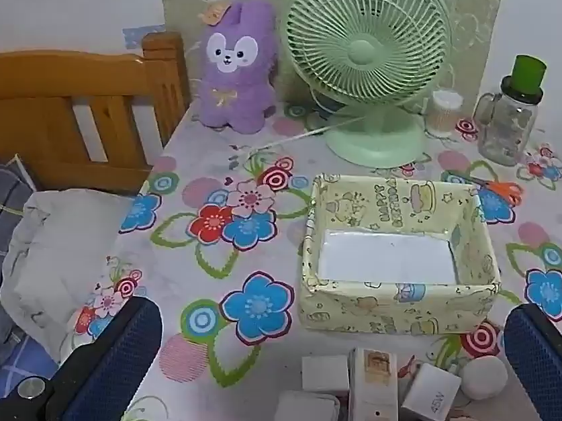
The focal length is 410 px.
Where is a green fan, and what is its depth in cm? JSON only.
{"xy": [364, 32], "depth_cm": 46.4}
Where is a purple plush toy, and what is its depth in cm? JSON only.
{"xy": [242, 44], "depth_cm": 63.6}
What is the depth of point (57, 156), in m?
0.870
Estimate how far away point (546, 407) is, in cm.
8.0
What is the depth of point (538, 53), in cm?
68.3
